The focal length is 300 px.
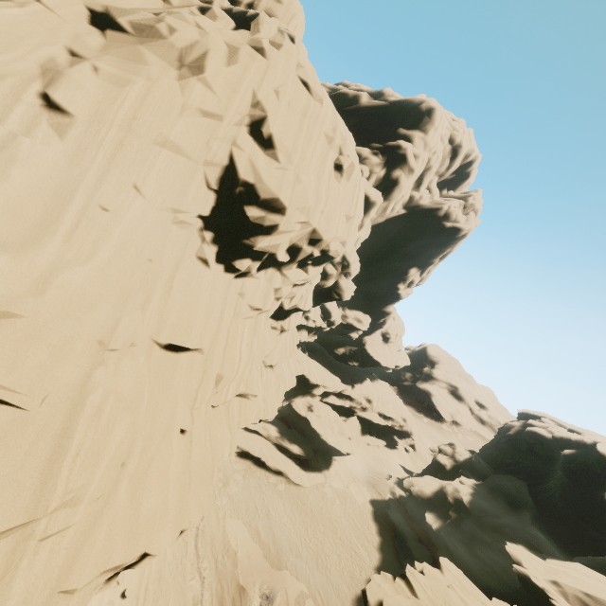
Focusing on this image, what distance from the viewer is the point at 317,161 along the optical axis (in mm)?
15898

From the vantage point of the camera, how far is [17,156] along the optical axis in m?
6.34

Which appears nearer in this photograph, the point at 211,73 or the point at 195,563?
the point at 211,73

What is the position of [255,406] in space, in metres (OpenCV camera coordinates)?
(-2.41, 5.23, 15.28)

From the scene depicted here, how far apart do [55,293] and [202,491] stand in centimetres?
686

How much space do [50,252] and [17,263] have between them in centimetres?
103

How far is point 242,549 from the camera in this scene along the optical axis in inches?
985

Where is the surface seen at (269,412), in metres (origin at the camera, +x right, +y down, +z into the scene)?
(-1.99, 6.48, 17.95)

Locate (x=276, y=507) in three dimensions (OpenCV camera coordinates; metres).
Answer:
(-2.57, 20.13, 29.89)

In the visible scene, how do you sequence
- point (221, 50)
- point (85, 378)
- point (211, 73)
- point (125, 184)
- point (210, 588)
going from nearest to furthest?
point (85, 378), point (125, 184), point (211, 73), point (221, 50), point (210, 588)

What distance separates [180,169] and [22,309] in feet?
24.4

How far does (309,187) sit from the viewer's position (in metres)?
14.7

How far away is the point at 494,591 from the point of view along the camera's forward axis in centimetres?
2227

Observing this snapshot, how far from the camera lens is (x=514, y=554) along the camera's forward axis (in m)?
23.1

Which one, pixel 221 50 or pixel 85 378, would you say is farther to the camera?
pixel 221 50

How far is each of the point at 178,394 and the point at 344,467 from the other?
36516 millimetres

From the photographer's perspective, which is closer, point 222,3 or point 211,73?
point 211,73

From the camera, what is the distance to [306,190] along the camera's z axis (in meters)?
14.5

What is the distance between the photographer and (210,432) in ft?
36.8

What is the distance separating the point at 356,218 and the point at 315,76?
8.08 meters

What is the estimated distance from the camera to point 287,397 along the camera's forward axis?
39.9 metres

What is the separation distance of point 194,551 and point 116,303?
25029mm

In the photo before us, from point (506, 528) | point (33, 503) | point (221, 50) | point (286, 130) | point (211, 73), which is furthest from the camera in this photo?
point (506, 528)
